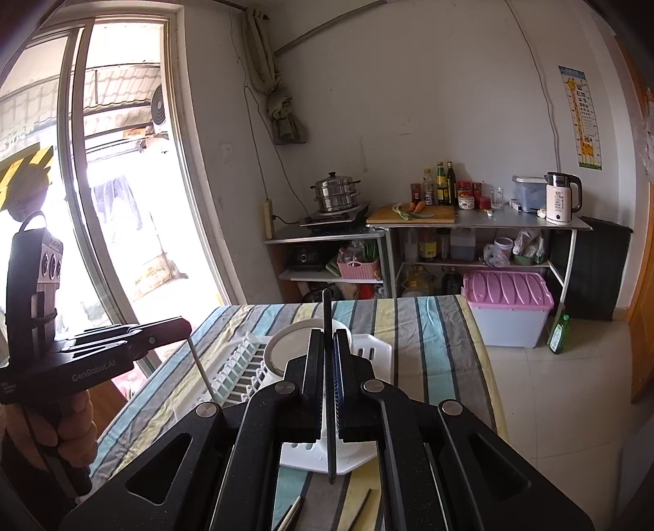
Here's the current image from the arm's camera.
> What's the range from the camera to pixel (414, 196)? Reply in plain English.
Its depth is about 1.40 metres.
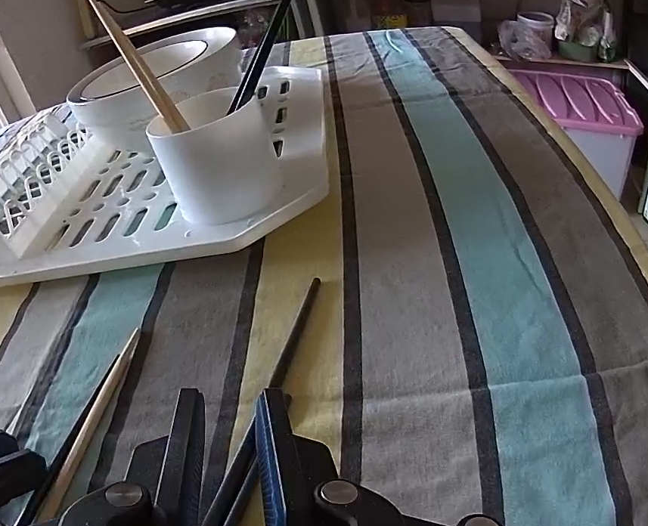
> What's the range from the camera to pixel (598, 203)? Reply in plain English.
Its depth is about 0.24 metres.
